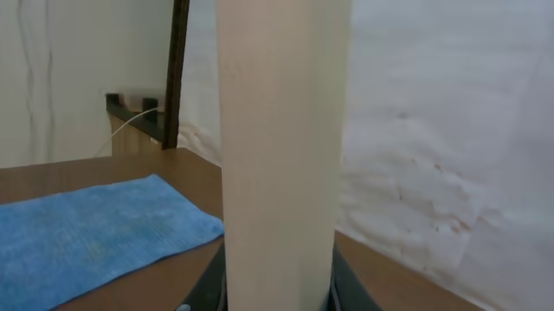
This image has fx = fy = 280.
Query: Of the surface at x=171, y=52 and the surface at x=126, y=296, which one is farther from the camera?
Result: The surface at x=171, y=52.
Query: Of the surface at x=81, y=142 and the surface at x=248, y=188, which one is farther from the camera?
Result: The surface at x=81, y=142.
Query: Of the surface at x=280, y=297 and the surface at x=429, y=36, which one is farther from the camera?
Result: The surface at x=429, y=36.
Query: Please report the distance between the lens and the surface at x=454, y=68.
Result: 41.9 centimeters.
Query: Determine the distance from the surface at x=171, y=52 to the surface at x=81, y=142.
Result: 89.8 centimeters.
Query: What is the direct line distance between the surface at x=126, y=296 and the surface at x=280, y=297?
Result: 37.1 centimeters.
